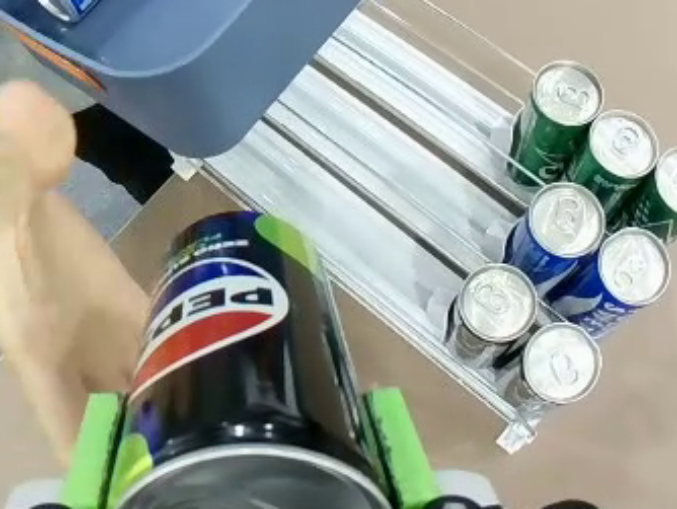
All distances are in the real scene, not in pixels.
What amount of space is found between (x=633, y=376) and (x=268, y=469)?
53.8 cm

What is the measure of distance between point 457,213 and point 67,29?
0.345m

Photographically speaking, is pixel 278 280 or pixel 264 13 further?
pixel 264 13

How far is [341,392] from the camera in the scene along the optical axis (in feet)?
0.428

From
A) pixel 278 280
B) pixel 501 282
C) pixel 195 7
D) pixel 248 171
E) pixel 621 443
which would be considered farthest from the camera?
pixel 248 171

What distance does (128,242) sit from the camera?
24.61 inches

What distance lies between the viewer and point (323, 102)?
64.6cm

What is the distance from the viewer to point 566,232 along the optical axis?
461mm

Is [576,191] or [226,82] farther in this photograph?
[576,191]

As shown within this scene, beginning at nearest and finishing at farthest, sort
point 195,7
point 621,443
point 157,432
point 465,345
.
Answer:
point 157,432 < point 195,7 < point 465,345 < point 621,443

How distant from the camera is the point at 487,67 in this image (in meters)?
0.656

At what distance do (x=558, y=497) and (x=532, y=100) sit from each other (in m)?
0.308

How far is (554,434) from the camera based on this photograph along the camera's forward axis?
1.847ft

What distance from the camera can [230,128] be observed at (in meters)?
0.399

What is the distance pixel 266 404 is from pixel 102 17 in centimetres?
40.1

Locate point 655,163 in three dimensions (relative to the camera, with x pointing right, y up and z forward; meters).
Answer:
(0.222, 0.060, 0.475)

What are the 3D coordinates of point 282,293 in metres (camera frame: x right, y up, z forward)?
(-0.011, -0.008, 0.150)

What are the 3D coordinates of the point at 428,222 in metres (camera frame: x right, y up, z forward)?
(0.076, 0.027, 0.610)

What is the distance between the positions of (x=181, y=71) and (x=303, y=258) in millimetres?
186

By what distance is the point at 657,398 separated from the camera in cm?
56.5

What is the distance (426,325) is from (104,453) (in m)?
0.479

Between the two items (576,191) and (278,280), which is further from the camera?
(576,191)

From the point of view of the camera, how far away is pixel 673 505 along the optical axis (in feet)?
1.770
